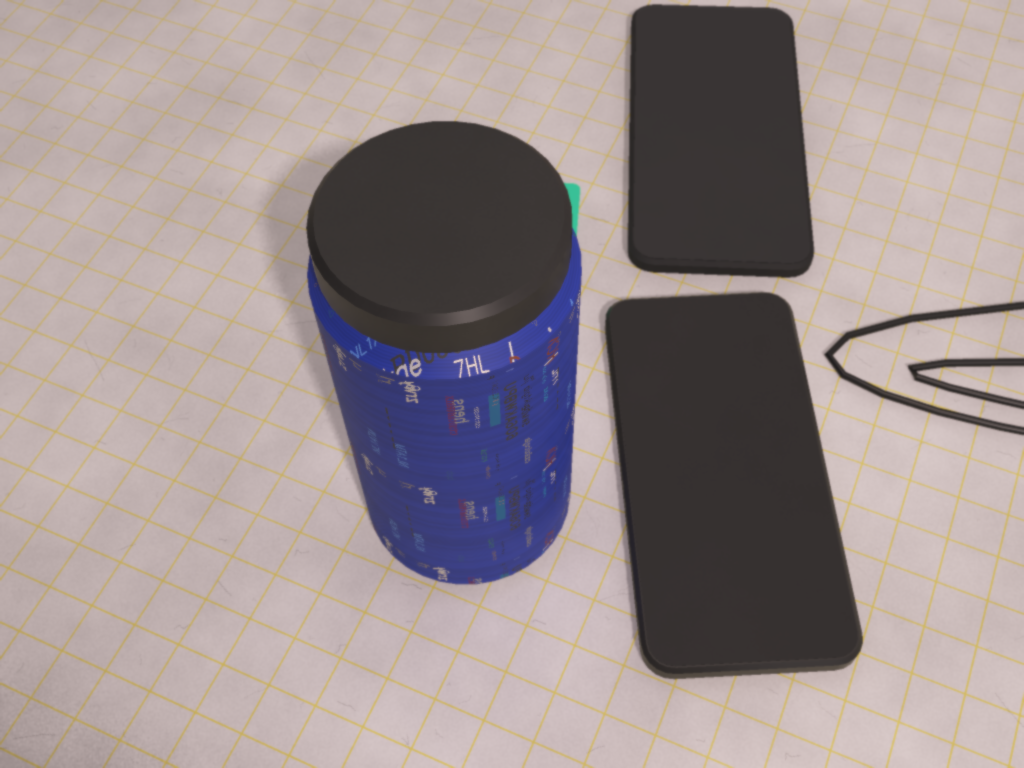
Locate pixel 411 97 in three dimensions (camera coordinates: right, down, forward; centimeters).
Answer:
(-4.4, -12.4, 51.4)

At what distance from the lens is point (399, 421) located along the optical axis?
0.302 metres

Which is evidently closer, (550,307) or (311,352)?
(550,307)

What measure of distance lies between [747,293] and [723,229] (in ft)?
0.103

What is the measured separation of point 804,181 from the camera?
47.3cm

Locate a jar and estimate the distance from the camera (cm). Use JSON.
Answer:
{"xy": [452, 341], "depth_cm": 27.2}

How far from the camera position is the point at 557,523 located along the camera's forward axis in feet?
1.266

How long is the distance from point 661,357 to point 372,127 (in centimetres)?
16.9

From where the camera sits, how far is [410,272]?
273 millimetres

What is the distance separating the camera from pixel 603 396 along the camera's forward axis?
0.430 meters

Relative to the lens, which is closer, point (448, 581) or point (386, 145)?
point (386, 145)

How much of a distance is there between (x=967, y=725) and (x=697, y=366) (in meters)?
0.147

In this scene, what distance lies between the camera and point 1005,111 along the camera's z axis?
503 mm

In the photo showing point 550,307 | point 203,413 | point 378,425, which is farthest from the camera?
point 203,413

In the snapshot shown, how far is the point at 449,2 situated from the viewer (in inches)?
21.51

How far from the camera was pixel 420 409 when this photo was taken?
0.293m

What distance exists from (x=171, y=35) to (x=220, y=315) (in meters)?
0.163

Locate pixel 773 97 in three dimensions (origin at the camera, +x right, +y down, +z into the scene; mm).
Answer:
(110, -121, 498)
